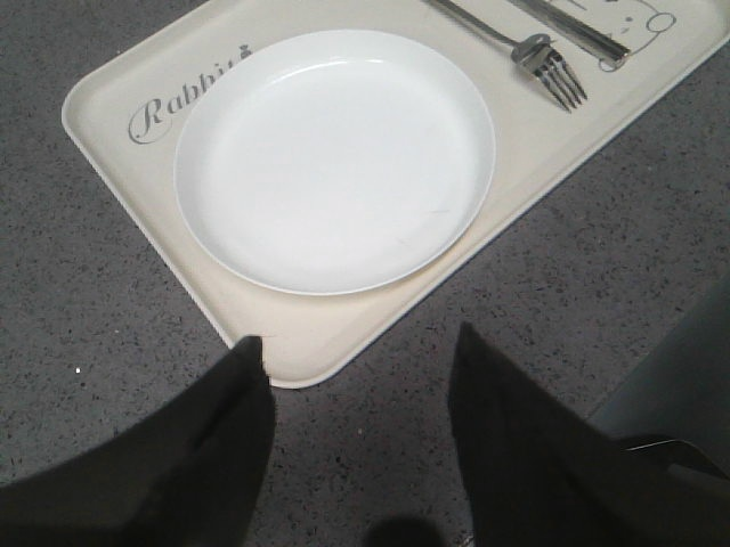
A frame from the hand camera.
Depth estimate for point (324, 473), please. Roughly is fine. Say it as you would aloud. two hundred sixty millimetres
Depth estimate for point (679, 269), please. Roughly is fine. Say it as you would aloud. two hundred ninety-one millimetres
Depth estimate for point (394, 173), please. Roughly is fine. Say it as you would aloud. three hundred thirty-two millimetres
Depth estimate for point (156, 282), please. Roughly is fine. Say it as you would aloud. three hundred sixteen millimetres
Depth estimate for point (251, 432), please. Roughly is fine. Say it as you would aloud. one hundred millimetres
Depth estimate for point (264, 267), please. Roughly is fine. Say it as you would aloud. three hundred eleven millimetres
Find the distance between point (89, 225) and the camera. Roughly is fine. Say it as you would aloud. three hundred thirty-eight millimetres
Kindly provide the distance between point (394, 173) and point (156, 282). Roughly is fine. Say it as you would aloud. one hundred forty-nine millimetres
